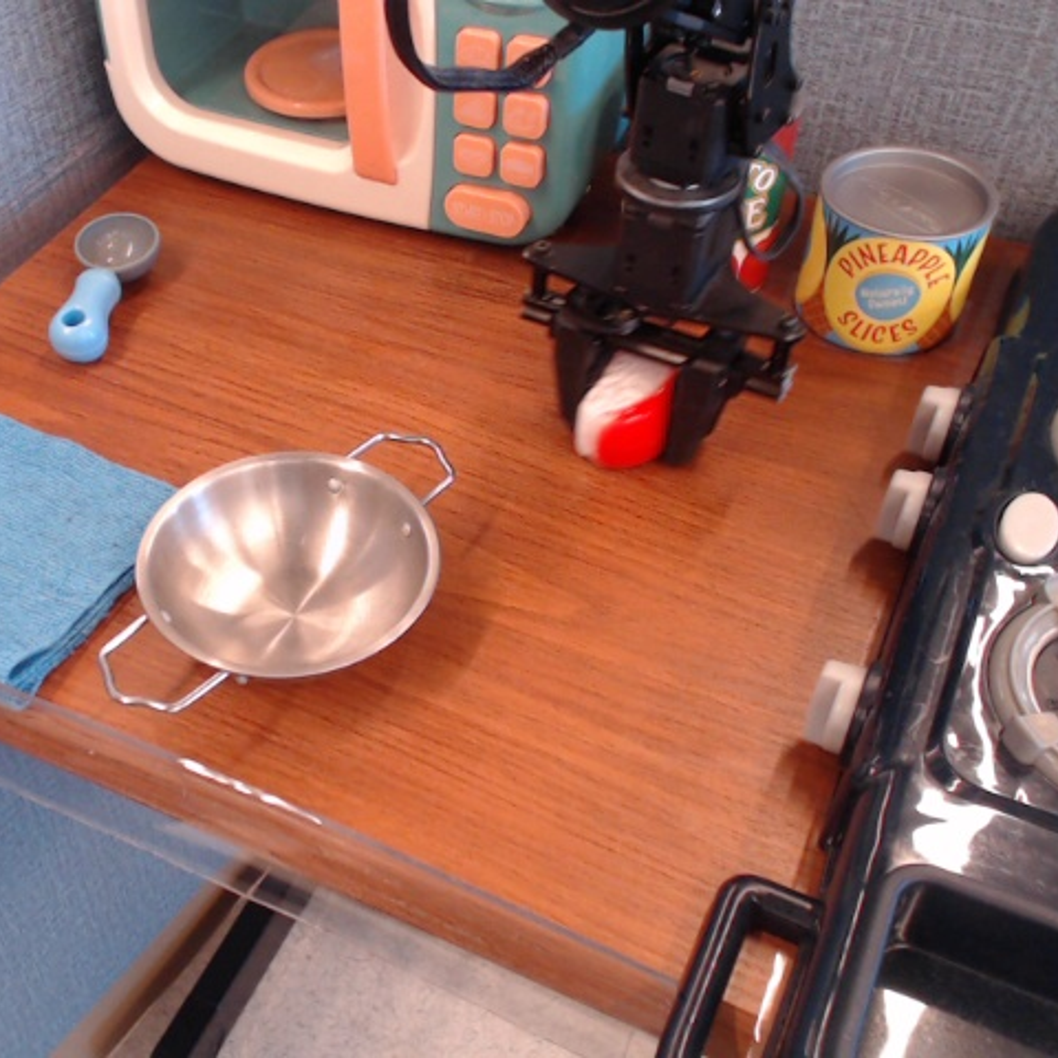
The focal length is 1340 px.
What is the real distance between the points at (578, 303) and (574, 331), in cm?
1.1
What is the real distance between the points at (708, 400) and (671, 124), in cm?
9.7
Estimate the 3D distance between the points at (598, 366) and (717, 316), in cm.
5.7
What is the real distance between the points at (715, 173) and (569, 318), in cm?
7.7
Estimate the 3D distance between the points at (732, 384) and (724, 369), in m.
0.01
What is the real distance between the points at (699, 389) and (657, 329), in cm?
3.0
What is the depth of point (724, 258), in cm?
47.3
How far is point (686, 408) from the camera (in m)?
0.47
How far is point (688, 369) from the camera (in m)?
0.46
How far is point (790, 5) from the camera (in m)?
0.40
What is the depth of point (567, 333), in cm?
48.2
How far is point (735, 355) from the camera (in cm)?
46.7
